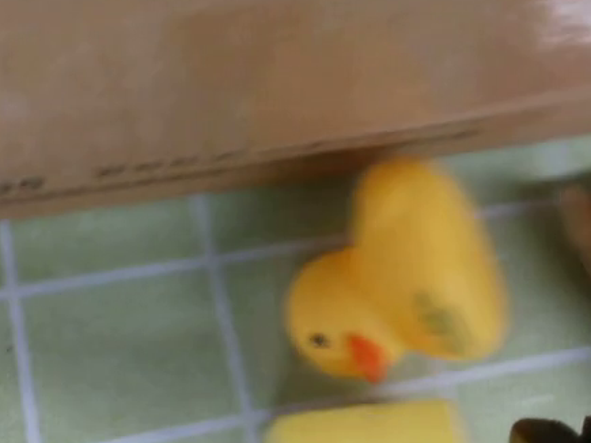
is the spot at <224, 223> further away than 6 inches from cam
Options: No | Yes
Yes
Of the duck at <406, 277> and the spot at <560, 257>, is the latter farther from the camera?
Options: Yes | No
Yes
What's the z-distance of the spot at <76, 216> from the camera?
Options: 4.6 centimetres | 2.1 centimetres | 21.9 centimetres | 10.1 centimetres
21.9 centimetres
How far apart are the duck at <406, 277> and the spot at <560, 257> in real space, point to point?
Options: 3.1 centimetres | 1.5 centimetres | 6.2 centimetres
6.2 centimetres
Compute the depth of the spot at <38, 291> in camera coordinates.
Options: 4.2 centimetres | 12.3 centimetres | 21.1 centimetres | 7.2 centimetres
21.1 centimetres
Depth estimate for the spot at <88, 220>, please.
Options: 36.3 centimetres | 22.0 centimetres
22.0 centimetres
